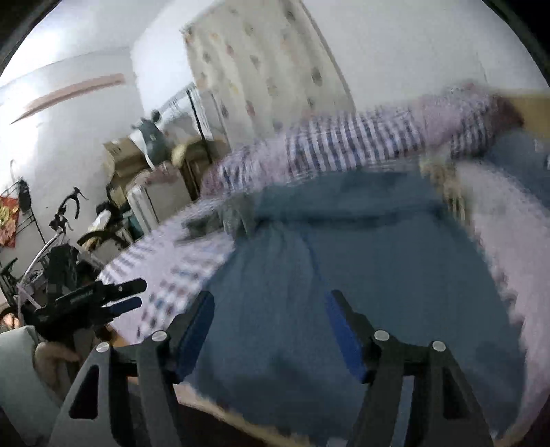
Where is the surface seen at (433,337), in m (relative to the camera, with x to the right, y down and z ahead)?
(0.183, 0.112, 0.167)

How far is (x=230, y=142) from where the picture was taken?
1.636 metres

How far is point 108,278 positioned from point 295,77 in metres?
1.572

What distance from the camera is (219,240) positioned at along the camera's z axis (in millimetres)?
585

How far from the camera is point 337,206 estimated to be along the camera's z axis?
470mm

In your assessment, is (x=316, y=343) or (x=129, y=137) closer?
(x=316, y=343)

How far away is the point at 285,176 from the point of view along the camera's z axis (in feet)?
3.264

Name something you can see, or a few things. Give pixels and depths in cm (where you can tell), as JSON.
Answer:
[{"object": "rolled checked quilt", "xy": [343, 144], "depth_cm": 84.9}, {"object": "bicycle", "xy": [62, 234]}, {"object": "clothes rack", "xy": [195, 113], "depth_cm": 144.1}, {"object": "yellowish cloth", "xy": [443, 179], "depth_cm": 38.7}]

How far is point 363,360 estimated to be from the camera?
62 millimetres

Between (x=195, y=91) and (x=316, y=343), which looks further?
(x=195, y=91)

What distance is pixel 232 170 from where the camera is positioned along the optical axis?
1.131 metres

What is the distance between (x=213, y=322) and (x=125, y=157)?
174.1 centimetres

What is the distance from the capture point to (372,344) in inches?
2.65

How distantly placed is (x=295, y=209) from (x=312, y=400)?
0.407 m

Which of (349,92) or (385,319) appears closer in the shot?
(385,319)

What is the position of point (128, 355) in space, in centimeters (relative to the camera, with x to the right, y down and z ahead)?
(-5.7, 4.6, 6.0)

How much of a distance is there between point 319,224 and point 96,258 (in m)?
1.518

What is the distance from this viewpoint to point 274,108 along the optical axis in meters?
1.335
